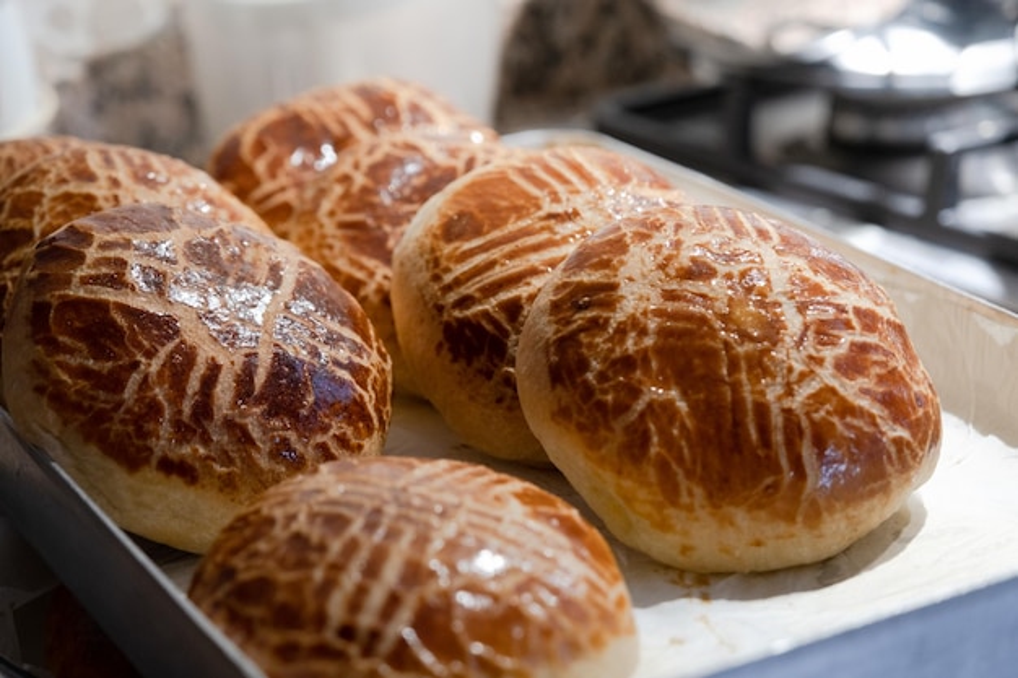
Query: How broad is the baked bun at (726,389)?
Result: Around 10.5 centimeters
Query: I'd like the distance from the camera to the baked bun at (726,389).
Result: Around 45.8 centimeters
